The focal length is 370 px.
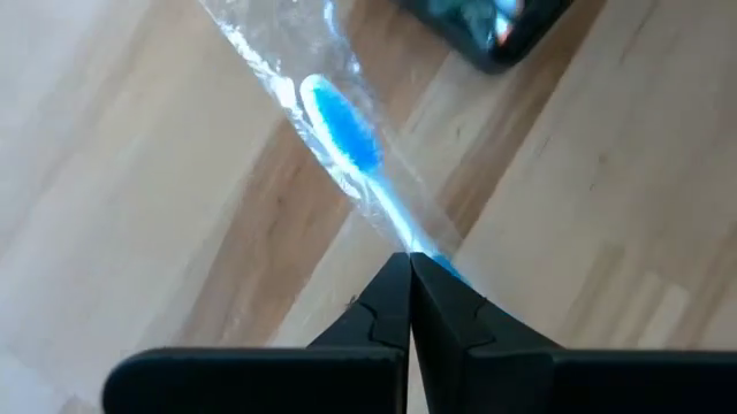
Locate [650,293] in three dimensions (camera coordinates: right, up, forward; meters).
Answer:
(0.108, -0.033, 0.143)

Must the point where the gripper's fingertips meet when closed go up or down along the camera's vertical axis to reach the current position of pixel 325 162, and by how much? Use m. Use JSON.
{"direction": "up", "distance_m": 0.037}

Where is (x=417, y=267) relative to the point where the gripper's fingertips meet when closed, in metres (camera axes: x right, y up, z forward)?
(0.001, 0.005, -0.017)

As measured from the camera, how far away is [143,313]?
13.9 cm

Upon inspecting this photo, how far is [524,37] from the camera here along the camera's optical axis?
131 mm

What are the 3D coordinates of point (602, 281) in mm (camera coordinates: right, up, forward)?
(90, -28, 143)

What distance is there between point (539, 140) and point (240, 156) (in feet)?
0.386

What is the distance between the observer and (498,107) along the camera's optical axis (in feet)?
0.484

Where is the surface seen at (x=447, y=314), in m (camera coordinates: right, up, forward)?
(0.014, -0.019, 0.068)

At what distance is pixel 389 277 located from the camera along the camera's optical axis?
86mm

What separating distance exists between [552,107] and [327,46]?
9.3 cm

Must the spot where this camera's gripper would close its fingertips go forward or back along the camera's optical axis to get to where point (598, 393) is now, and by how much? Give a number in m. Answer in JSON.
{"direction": "back", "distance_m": 0.074}

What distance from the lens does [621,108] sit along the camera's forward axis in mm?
148

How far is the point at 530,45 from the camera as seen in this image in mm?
134

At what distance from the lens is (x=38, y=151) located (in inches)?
5.66

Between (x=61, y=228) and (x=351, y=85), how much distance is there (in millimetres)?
125

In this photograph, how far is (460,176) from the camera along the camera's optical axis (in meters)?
0.145

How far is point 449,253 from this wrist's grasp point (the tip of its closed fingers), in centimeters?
3.9

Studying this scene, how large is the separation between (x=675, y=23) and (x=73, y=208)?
25.0cm

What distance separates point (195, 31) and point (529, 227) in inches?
6.05

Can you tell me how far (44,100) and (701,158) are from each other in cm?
26.1

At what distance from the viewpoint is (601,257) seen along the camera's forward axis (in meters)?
0.144
